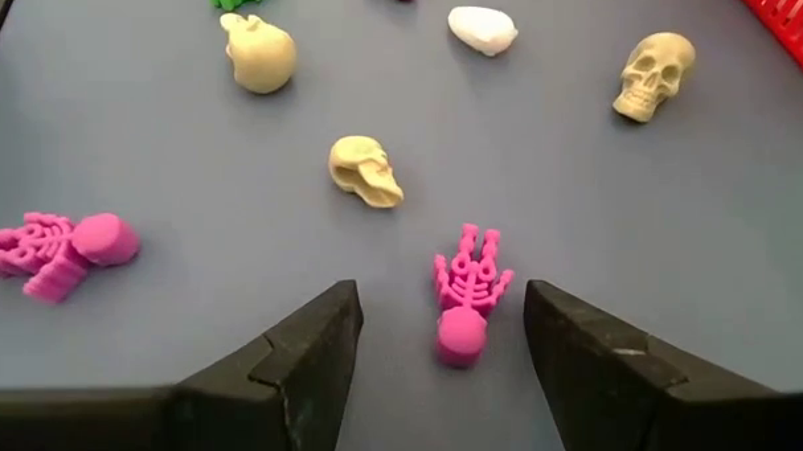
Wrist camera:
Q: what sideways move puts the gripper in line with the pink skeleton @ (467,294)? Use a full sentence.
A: To line the gripper up with the pink skeleton @ (467,294), it needs to move 0.5 centimetres right.
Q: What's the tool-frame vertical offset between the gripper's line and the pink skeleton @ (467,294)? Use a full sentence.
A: In the gripper's frame, the pink skeleton @ (467,294) sits relative to its pointing line, up or down, at 0.7 centimetres up.
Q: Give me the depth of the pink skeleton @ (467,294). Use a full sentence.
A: The pink skeleton @ (467,294) lies at roughly 10.1 centimetres from the camera.
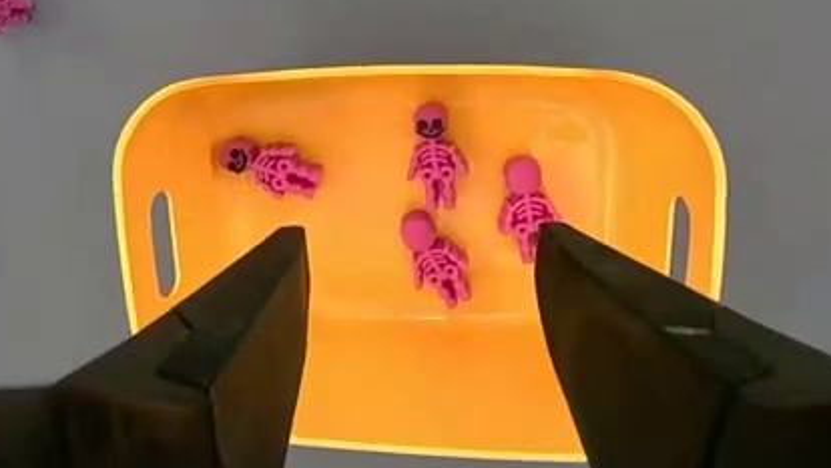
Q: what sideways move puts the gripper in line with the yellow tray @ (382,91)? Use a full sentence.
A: To line the gripper up with the yellow tray @ (382,91), it needs to move 0.2 centimetres left.
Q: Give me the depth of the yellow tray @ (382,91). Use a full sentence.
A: The yellow tray @ (382,91) lies at roughly 21.2 centimetres from the camera.
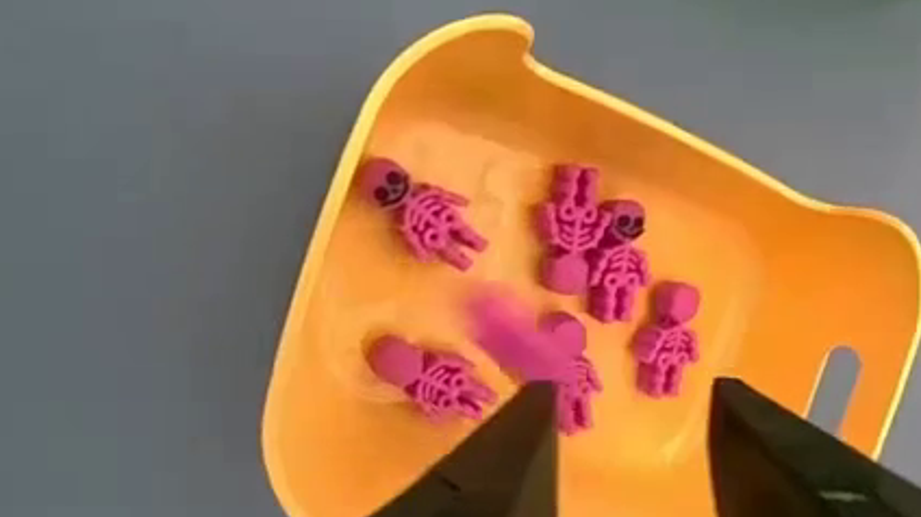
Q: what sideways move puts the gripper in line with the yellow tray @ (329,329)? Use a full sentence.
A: To line the gripper up with the yellow tray @ (329,329), it needs to move 6.7 centimetres left.
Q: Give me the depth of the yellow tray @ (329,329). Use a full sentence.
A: The yellow tray @ (329,329) lies at roughly 17.1 centimetres from the camera.
